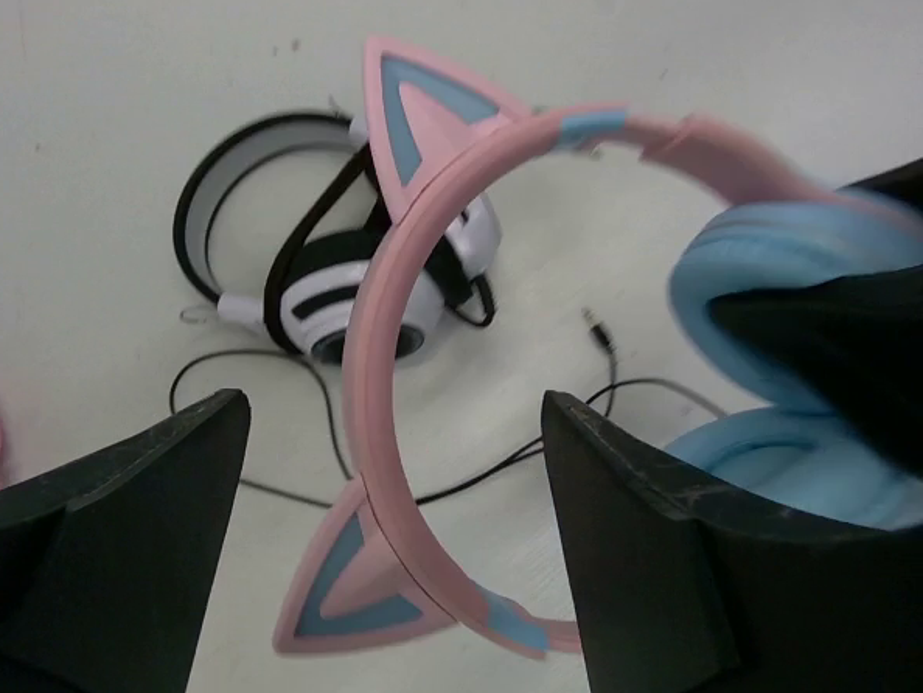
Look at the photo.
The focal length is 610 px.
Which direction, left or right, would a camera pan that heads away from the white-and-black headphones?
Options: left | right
right
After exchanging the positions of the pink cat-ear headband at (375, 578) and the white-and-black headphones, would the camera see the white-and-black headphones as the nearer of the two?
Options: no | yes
yes
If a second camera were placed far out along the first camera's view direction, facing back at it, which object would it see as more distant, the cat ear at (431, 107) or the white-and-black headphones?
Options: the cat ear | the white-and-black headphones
the cat ear
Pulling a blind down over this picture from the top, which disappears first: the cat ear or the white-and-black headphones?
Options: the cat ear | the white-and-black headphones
the cat ear
